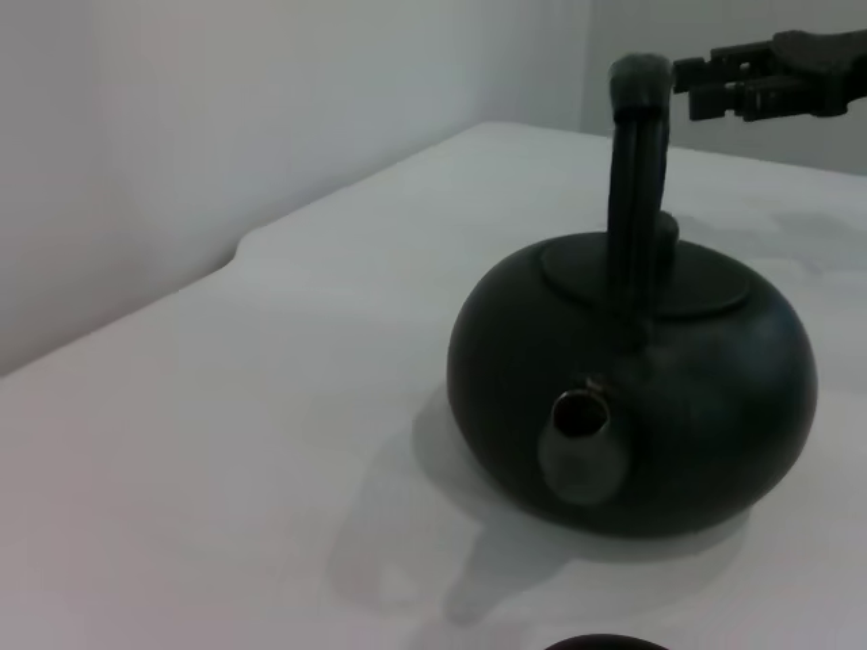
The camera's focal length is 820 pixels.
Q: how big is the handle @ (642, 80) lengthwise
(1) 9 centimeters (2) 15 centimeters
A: (1) 9 centimeters
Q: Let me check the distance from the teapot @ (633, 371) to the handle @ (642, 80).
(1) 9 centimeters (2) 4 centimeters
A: (1) 9 centimeters
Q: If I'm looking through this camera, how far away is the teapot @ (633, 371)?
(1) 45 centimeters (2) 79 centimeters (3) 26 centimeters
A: (3) 26 centimeters
